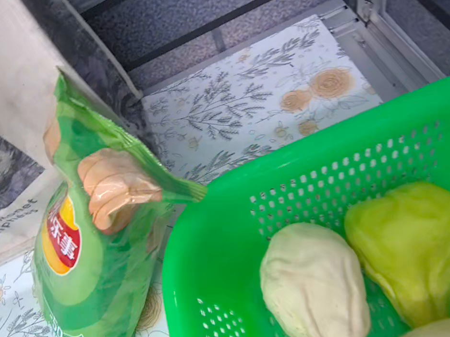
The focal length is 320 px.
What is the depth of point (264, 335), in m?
0.25
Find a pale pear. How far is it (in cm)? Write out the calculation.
Pixel: (314, 292)
Endpoints: (282, 328), (356, 255)
Span in pixels = sqrt((356 - 282)^2 + (328 - 255)^2) = 104 px
Real span: about 6.4 cm
Depth = focal length * real span / span in pixels = 320 * 6.4 / 104 = 19.7 cm
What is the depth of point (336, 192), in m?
0.24
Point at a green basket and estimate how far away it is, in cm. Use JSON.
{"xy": [214, 248], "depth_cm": 23.3}
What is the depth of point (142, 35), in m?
0.43
